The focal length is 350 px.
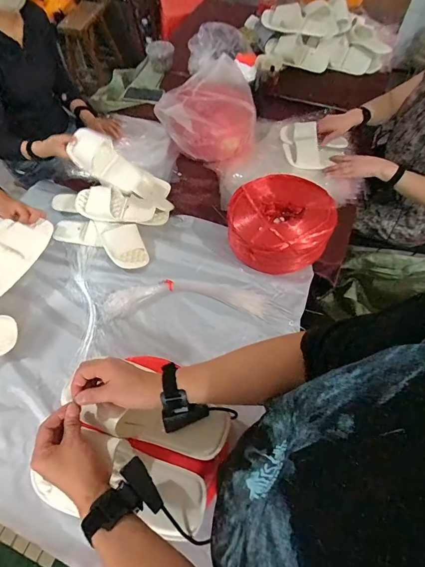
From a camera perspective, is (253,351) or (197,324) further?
(197,324)

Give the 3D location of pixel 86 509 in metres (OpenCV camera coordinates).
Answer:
(-0.149, 0.267, 0.417)

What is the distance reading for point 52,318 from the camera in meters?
0.940

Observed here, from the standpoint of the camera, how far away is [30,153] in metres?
1.081

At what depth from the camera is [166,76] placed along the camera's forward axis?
1.586m

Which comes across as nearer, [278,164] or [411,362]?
[411,362]

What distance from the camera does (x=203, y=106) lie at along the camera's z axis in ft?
3.802

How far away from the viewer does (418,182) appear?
3.325ft

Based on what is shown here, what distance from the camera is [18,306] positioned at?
0.965 m

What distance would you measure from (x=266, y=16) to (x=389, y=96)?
72.1 cm

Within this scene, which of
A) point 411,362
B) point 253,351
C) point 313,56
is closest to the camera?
point 411,362

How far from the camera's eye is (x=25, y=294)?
3.244ft

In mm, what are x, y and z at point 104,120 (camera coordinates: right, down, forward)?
(-441, -664, 1434)

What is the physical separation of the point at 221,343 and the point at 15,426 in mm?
506

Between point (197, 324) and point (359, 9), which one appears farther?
point (359, 9)

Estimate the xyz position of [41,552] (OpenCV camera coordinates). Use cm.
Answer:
(-33.0, 51.8, 68.1)

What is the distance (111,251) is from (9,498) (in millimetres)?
630

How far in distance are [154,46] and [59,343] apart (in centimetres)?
138.6

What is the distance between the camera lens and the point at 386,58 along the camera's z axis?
4.444ft

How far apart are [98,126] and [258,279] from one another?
3.172 feet

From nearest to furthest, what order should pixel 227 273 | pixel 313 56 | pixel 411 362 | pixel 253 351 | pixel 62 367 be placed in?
pixel 411 362, pixel 253 351, pixel 62 367, pixel 227 273, pixel 313 56

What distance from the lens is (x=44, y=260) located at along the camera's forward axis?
1047 mm

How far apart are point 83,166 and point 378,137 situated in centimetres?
99.2
